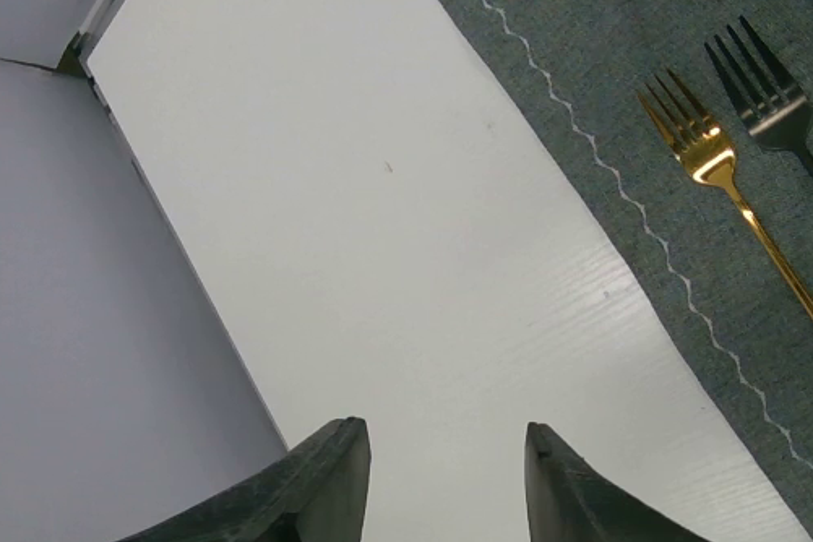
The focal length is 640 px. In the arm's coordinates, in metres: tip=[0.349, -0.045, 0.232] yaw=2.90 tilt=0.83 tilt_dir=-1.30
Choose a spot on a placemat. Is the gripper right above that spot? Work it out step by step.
Placemat: pixel (573, 38)
Going straight down, the gripper lands at: (655, 322)
Error right in the picture ≈ -0.048 m
Error up in the picture ≈ 0.146 m
Picture right, in the arm's axes = (cos(yaw), sin(yaw)) = (cos(2.90), sin(2.90)) = (-0.971, 0.239)
Picture up, in the arm's axes = (-sin(yaw), cos(yaw)) = (-0.239, -0.971)
Move = error right · picture right + error up · picture up = -0.048 · (-0.971, 0.239) + 0.146 · (-0.239, -0.971) = (0.012, -0.153) m
Target = tip + move = (0.349, -0.045) + (0.012, -0.153) = (0.361, -0.198) m
Distance to move = √(0.012² + (-0.153)²) = 0.153 m
Lined up (within 0.02 m)? 0.153 ≥ 0.02, so no
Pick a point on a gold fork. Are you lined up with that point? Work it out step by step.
Gold fork: pixel (695, 137)
Going straight down, the gripper lands at: (655, 322)
Error right in the picture ≈ 0.014 m
Error up in the picture ≈ 0.092 m
Picture right, in the arm's axes = (cos(yaw), sin(yaw)) = (cos(2.90), sin(2.90)) = (-0.971, 0.239)
Picture up, in the arm's axes = (-sin(yaw), cos(yaw)) = (-0.239, -0.971)
Move = error right · picture right + error up · picture up = 0.014 · (-0.971, 0.239) + 0.092 · (-0.239, -0.971) = (-0.036, -0.086) m
Target = tip + move = (0.349, -0.045) + (-0.036, -0.086) = (0.313, -0.131) m
Distance to move = √((-0.036)² + (-0.086)²) = 0.093 m
Lined up (within 0.02 m)? 0.093 ≥ 0.02, so no
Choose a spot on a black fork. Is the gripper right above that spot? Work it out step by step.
Black fork: pixel (774, 111)
Going straight down, the gripper lands at: (655, 322)
Error right in the picture ≈ 0.049 m
Error up in the picture ≈ 0.102 m
Picture right, in the arm's axes = (cos(yaw), sin(yaw)) = (cos(2.90), sin(2.90)) = (-0.971, 0.239)
Picture up, in the arm's axes = (-sin(yaw), cos(yaw)) = (-0.239, -0.971)
Move = error right · picture right + error up · picture up = 0.049 · (-0.971, 0.239) + 0.102 · (-0.239, -0.971) = (-0.072, -0.087) m
Target = tip + move = (0.349, -0.045) + (-0.072, -0.087) = (0.277, -0.132) m
Distance to move = √((-0.072)² + (-0.087)²) = 0.113 m
Lined up (within 0.02 m)? 0.113 ≥ 0.02, so no
